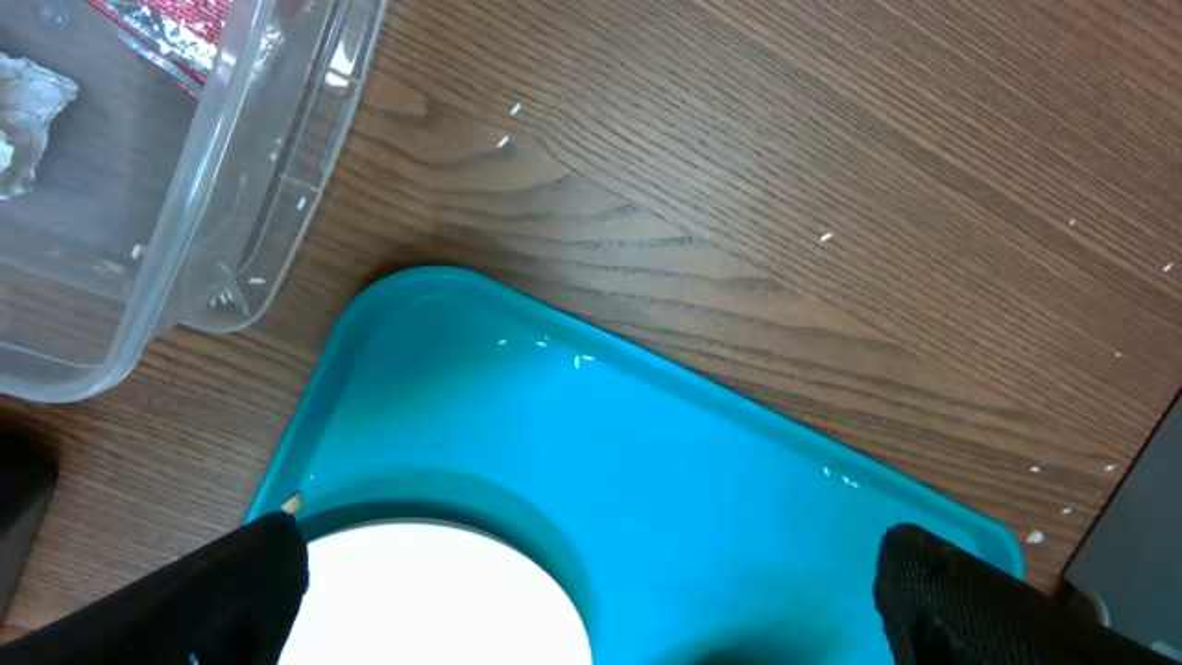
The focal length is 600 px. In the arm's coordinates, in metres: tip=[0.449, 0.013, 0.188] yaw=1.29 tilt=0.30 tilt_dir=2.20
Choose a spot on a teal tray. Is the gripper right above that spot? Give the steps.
Teal tray: at (490, 418)
Going straight down, the gripper lands at: (513, 320)
Offset right in the picture ≈ -0.012 m
Offset up in the picture ≈ -0.048 m
Picture right, in the arm's axes = (cos(yaw), sin(yaw)) = (cos(1.29), sin(1.29)) = (0.277, 0.961)
Picture up, in the arm's axes = (-sin(yaw), cos(yaw)) = (-0.961, 0.277)
Move = offset right · picture right + offset up · picture up = -0.012 · (0.277, 0.961) + (-0.048) · (-0.961, 0.277) = (0.043, -0.025) m
New position = tip + move = (0.449, 0.013) + (0.043, -0.025) = (0.492, -0.012) m
Distance to move = √(0.043² + (-0.025)²) = 0.050 m
Lined up (within 0.02 m)? 0.050 ≥ 0.02, so no
